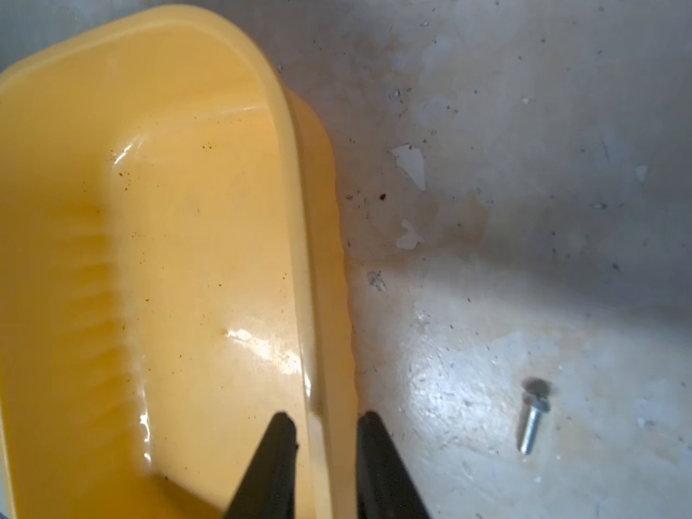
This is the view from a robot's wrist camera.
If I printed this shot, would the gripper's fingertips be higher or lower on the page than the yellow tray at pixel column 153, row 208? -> Lower.
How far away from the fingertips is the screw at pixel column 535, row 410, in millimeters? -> 101 millimeters.
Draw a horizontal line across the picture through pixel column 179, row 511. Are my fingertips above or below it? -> Above.
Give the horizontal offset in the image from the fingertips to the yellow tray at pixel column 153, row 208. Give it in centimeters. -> Left: 8.4 centimeters.
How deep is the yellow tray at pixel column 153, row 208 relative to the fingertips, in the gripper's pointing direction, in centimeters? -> 12.2 centimeters.
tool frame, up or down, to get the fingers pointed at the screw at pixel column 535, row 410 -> Down.
